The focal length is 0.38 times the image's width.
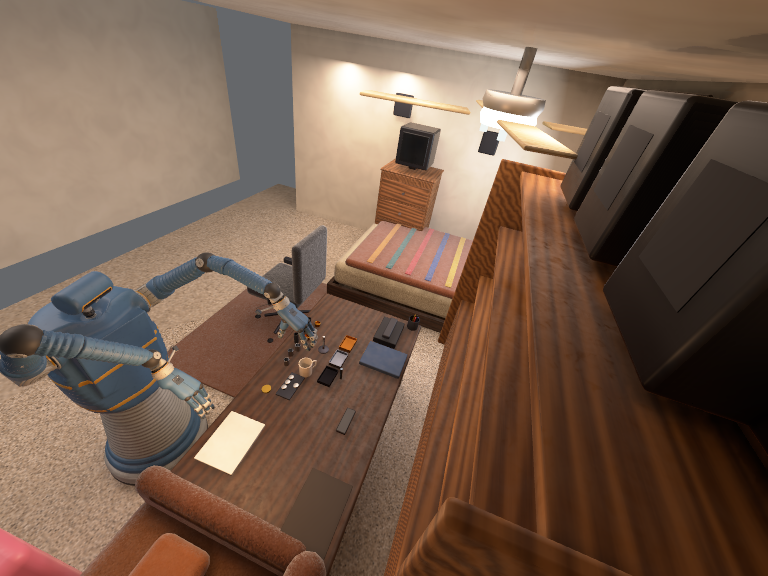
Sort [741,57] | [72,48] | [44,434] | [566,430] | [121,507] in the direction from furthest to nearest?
[72,48] → [44,434] → [121,507] → [741,57] → [566,430]

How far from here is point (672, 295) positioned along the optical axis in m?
0.472

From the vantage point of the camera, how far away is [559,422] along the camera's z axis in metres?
0.458

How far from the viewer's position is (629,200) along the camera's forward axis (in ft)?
2.361

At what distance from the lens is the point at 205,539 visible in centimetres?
144.8

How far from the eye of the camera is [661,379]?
45.5cm

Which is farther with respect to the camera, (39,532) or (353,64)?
(353,64)

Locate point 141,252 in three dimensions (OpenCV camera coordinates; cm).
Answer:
(-318.7, -46.7, 406.9)

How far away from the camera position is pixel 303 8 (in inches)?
71.44

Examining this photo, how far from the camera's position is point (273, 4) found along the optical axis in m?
1.894

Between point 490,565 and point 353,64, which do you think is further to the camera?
point 353,64

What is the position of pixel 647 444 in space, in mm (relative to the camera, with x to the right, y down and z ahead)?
(382, 227, 449)

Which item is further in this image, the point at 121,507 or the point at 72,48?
the point at 72,48

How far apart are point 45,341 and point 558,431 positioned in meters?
1.554

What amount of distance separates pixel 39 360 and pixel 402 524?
1.575 metres

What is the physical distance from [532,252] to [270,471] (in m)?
1.597

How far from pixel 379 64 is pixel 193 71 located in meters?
3.076

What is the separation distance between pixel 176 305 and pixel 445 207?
3.786 meters

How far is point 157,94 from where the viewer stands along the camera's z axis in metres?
4.462

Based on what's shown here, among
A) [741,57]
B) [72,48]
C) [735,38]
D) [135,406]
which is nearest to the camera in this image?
[735,38]

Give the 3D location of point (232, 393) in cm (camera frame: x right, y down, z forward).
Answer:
(-130.0, 90.5, 265.7)

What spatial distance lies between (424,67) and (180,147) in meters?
4.019

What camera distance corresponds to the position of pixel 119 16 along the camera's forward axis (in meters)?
3.780
